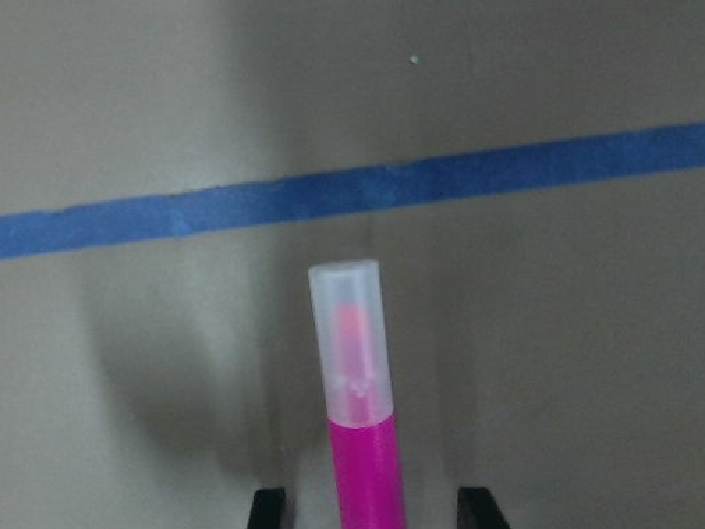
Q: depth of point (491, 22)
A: About 5.8 in.
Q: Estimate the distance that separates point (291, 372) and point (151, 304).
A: That's roughly 1.5 in.
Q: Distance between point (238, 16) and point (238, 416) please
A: They're about 3.7 in apart.
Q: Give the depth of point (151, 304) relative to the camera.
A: I'd say 5.9 in.
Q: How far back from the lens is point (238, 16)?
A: About 5.6 in from the camera.
